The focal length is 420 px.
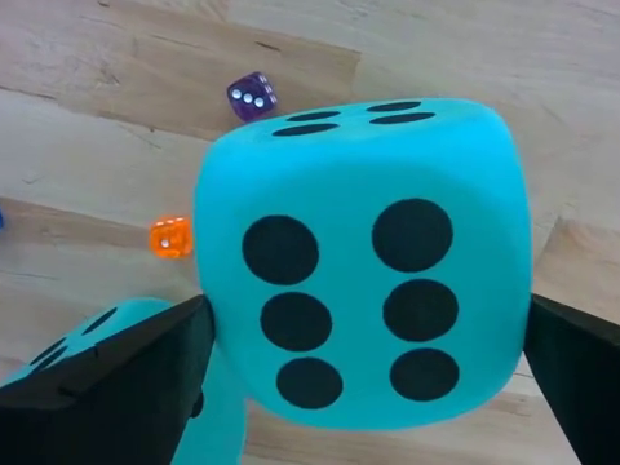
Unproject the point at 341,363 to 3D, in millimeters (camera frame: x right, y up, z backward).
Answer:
(8, -33, -105)

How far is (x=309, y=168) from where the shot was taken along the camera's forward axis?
9.0cm

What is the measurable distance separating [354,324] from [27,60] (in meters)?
0.161

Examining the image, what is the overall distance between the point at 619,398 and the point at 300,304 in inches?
2.60

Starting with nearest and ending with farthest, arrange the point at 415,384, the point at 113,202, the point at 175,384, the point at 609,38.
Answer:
the point at 175,384 → the point at 415,384 → the point at 609,38 → the point at 113,202

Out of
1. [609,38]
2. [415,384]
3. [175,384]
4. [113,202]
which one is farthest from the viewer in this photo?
[113,202]

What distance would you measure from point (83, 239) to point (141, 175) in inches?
1.75

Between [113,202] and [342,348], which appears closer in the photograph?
[342,348]

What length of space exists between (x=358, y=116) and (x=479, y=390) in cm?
7.8

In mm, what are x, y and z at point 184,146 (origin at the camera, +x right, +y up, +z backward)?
(-50, 34, -170)

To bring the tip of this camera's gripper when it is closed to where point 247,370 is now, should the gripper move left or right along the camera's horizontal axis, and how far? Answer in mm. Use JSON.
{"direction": "left", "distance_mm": 32}

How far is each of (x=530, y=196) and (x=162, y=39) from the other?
0.153 meters

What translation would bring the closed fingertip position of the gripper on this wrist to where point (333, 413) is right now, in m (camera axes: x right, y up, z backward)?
(-0.009, -0.029, -0.003)

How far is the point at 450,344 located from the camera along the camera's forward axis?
0.329 feet

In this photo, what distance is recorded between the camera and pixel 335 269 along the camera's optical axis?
3.83 inches

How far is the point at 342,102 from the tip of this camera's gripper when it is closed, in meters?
0.084

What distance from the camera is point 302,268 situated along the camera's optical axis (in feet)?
0.322

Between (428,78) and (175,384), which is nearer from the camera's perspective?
(175,384)

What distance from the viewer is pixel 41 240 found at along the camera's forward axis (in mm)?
195

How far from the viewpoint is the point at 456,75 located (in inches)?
5.84

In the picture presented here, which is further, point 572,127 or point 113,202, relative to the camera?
point 113,202

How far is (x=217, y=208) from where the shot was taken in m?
0.096

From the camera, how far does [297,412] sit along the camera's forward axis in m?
0.112

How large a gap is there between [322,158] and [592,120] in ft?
0.394

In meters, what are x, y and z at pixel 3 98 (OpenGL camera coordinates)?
(-0.122, 0.053, -0.171)

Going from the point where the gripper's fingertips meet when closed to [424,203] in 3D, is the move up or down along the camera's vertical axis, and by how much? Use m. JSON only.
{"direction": "up", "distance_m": 0.026}

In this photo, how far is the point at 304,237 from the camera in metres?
0.095
